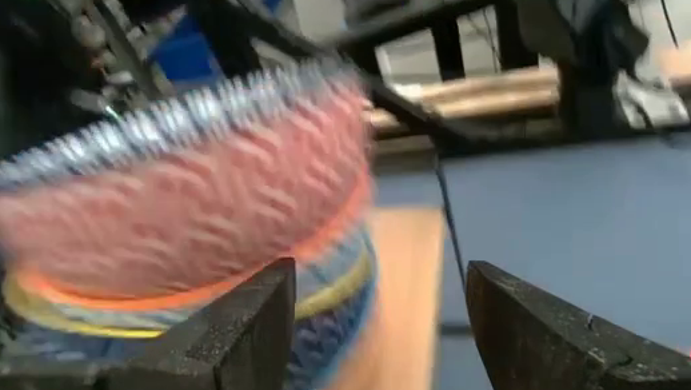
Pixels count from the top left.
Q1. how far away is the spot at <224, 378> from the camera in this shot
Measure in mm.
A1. The spot at <224, 378> has a depth from the camera of 60 mm.

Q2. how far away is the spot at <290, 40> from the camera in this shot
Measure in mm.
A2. The spot at <290, 40> has a depth from the camera of 458 mm.

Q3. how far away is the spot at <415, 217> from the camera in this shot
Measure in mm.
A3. The spot at <415, 217> has a depth from the camera of 245 mm.

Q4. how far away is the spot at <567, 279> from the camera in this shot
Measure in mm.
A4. The spot at <567, 279> has a depth from the camera of 361 mm.

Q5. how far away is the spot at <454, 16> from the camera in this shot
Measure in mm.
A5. The spot at <454, 16> has a depth from the camera of 737 mm.

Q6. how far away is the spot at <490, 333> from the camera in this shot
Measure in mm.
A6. The spot at <490, 333> has a depth from the camera of 91 mm.

